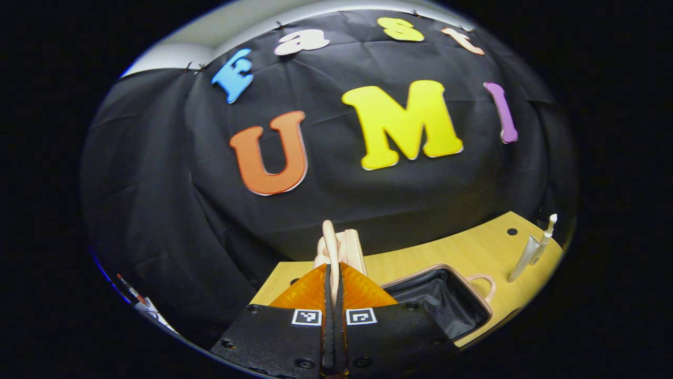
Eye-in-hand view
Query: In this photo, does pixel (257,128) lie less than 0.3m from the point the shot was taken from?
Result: no
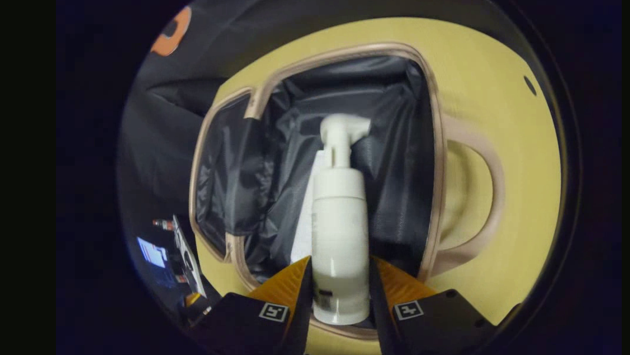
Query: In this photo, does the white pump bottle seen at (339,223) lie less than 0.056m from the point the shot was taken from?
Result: no
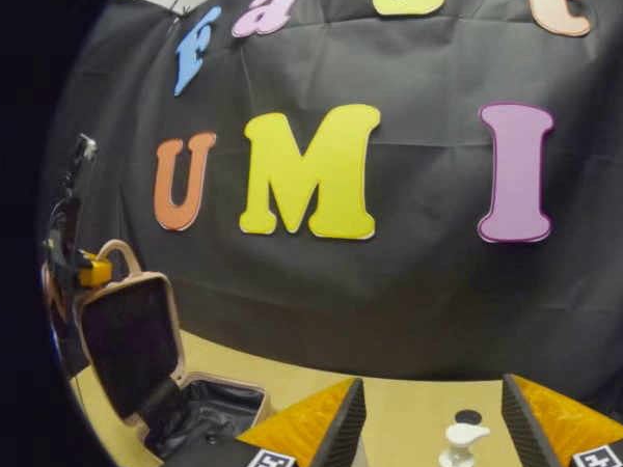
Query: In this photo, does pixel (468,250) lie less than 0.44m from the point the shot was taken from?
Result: no
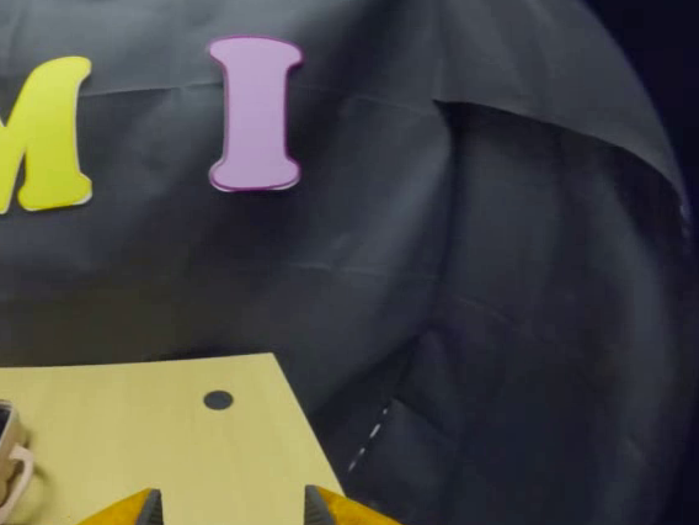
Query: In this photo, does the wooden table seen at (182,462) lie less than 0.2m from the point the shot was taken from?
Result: no
